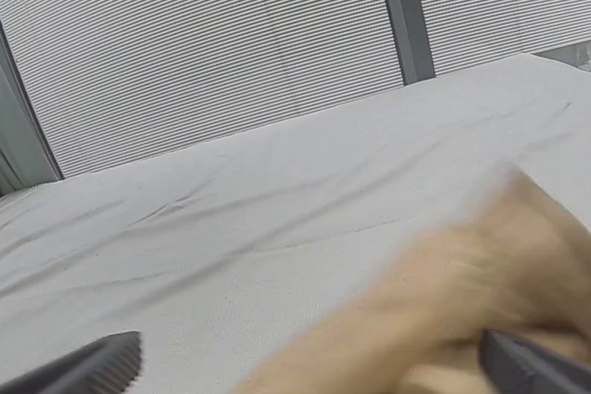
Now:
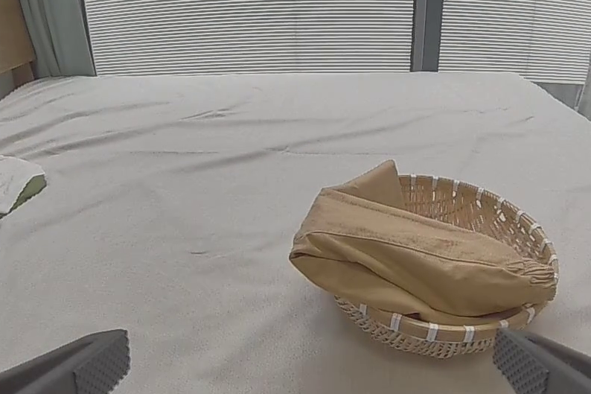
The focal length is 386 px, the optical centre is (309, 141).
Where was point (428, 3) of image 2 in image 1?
[404, 9]
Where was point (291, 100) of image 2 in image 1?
[265, 164]
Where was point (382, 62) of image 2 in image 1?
[375, 83]
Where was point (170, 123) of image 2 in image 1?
[121, 233]
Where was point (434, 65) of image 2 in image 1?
[429, 71]
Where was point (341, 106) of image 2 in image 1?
[327, 158]
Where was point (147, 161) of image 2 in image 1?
[86, 302]
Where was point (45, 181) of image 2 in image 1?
out of view
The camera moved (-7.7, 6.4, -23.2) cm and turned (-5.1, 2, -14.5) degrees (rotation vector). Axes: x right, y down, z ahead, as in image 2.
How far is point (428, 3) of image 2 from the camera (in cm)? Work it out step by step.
Match in image 1: (404, 9)
Lens distortion: too large to triangulate
Depth ≈ 132.2 cm
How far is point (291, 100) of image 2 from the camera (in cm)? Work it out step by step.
Match in image 1: (265, 164)
Lens distortion: small
Without the rotation = (265, 164) rotated by (5.1, -2, 14.5) degrees = (251, 116)
Parallax in x = 251 − 291 = -40 px
Pixels from centre = 251 − 309 = -58 px
Depth = (focal length × move right − pixels from centre × move ahead) / parallax = (386 × (-7.7) − (-58) × (-23.2)) / (-40) = (-2972.2 − 1345.6) / (-40) = -4317.8 / (-40) = 107.9 cm
